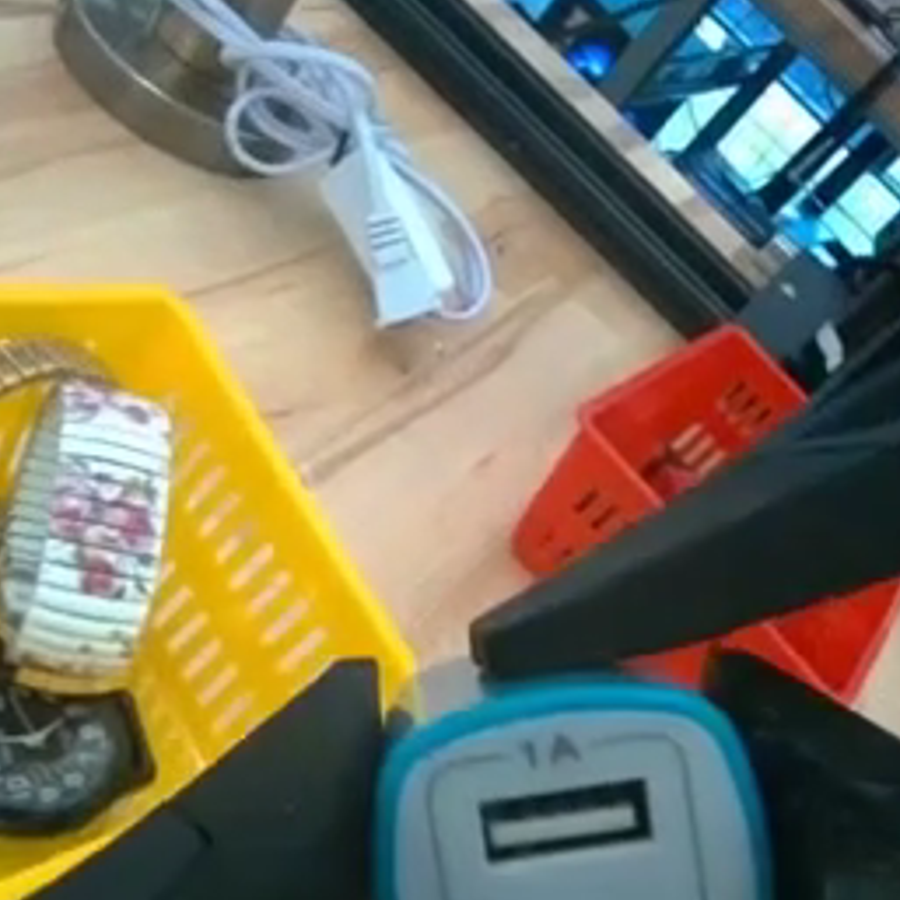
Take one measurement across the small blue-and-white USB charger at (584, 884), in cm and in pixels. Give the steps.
True size ≈ 2.9 cm
Edge pixels: (380, 895), (771, 874)
Size in the image = sqrt((771 - 380)^2 + (895 - 874)^2) = 392 px
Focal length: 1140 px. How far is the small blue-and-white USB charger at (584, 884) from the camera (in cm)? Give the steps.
Distance from the camera = focal length * true size / size in the image = 1140 * 2.9 / 392 = 8.4 cm
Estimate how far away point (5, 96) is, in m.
0.357
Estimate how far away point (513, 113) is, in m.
0.560
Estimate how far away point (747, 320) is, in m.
0.555
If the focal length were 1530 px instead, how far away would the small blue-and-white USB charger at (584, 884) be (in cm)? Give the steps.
Distance from the camera = focal length * true size / size in the image = 1530 * 2.9 / 392 = 11.3 cm
